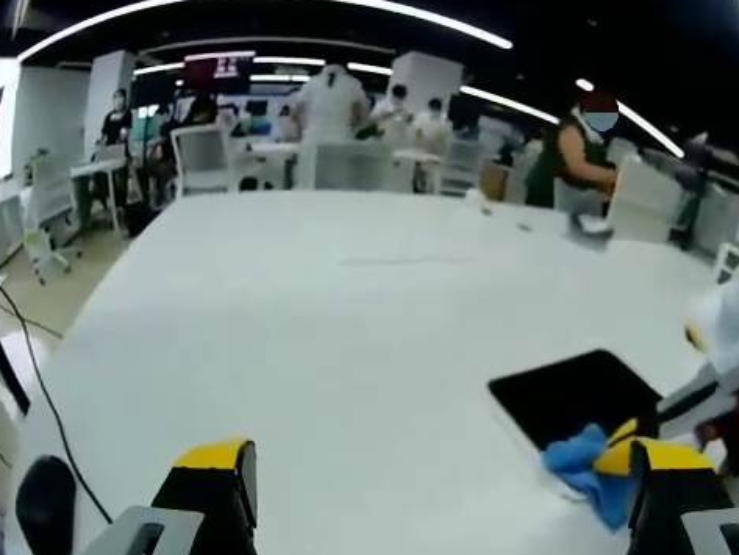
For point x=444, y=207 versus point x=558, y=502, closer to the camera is point x=558, y=502.
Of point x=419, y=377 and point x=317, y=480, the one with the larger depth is point x=419, y=377.
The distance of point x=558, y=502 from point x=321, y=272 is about 45.8 centimeters.
